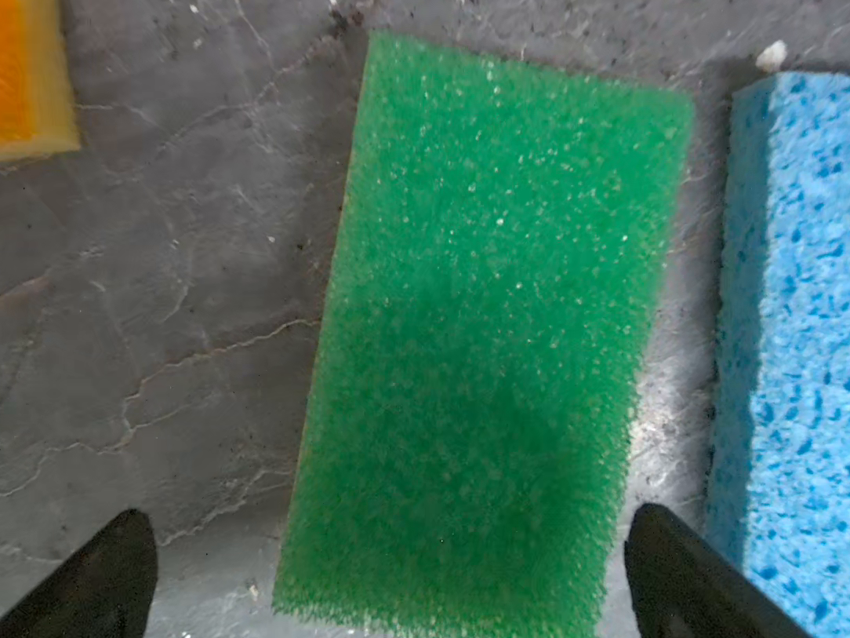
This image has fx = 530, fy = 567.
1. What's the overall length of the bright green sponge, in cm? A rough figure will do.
About 11 cm
